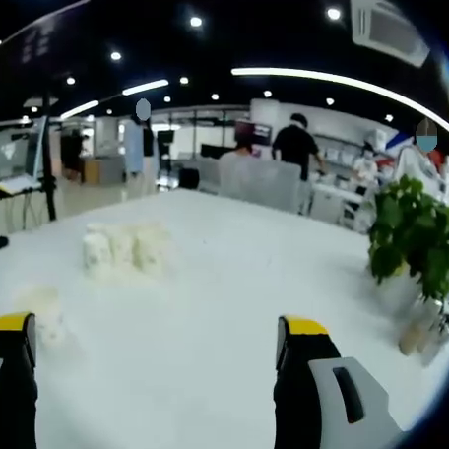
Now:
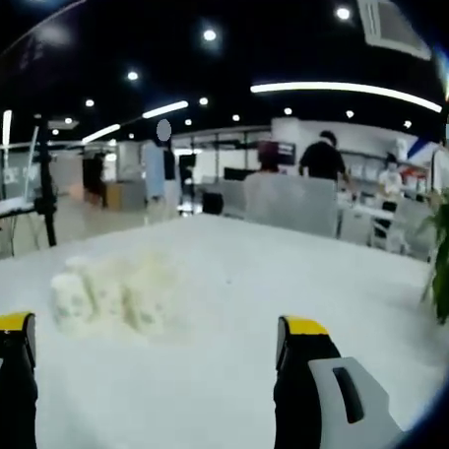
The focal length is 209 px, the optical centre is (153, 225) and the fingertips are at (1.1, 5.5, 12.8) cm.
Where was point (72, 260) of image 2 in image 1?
[91, 225]
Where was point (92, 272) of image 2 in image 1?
[110, 233]
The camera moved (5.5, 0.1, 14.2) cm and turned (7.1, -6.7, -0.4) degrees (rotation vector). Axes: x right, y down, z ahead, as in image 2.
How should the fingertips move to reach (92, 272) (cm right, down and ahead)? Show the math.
In image 1: (110, 233)
Lens distortion: too large to triangulate
Estimated depth ≈ 30.1 cm
Right of the camera ≈ -9.4 cm
Down from the camera ≈ 7.0 cm
From the fingertips = (right, down, depth) − fingertips = (-9.4, 7.0, 30.1) − (1.1, 5.5, 12.8) = (-10.5, 1.5, 17.3) cm
Between the fingers? no
